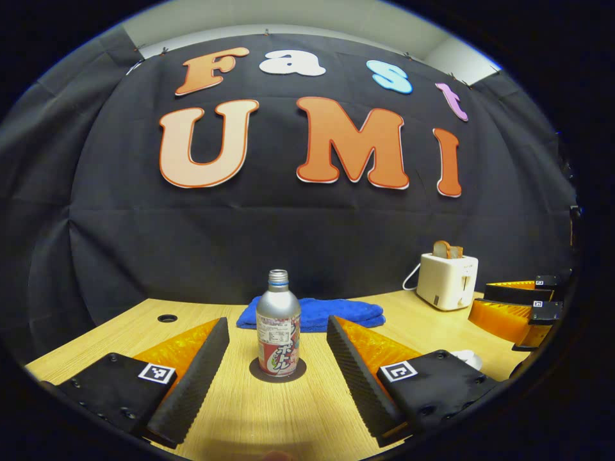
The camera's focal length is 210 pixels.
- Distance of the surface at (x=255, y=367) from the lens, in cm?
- Approximately 26.0 cm.
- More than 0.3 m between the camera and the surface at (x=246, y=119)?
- yes
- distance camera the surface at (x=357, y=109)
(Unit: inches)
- About 21.9 in from the camera.
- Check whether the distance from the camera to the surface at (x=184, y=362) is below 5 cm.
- no
